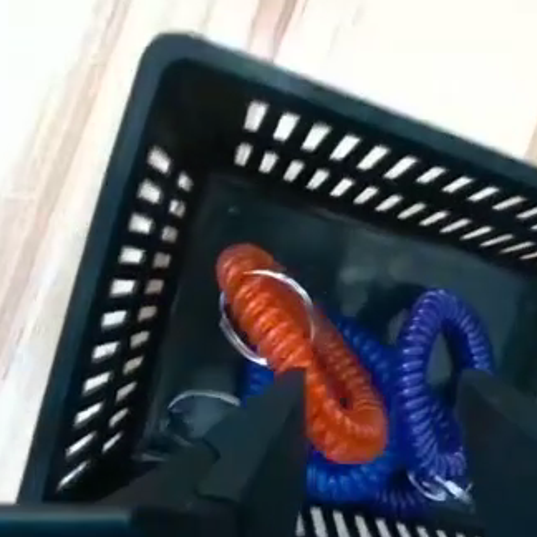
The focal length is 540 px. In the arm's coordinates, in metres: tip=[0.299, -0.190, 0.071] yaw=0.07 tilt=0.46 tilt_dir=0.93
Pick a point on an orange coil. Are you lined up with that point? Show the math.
Orange coil: at (347, 430)
Going straight down, the gripper lands at: (345, 383)
Gap right in the image ≈ -0.002 m
Gap up in the image ≈ -0.009 m
Image right, in the arm's axes = (cos(yaw), sin(yaw)) = (cos(0.07), sin(0.07)) = (0.998, 0.070)
Image up, in the arm's axes = (-sin(yaw), cos(yaw)) = (-0.070, 0.998)
Move = gap right × image right + gap up × image up = -0.002 × (0.998, 0.070) + (-0.009) × (-0.070, 0.998) = (-0.001, -0.009) m
Target = tip + move = (0.299, -0.190) + (-0.001, -0.009) = (0.298, -0.199) m
Distance to move = √((-0.001)² + (-0.009)²) = 0.009 m
Lined up (within 0.02 m)? 0.009 < 0.02, so yes
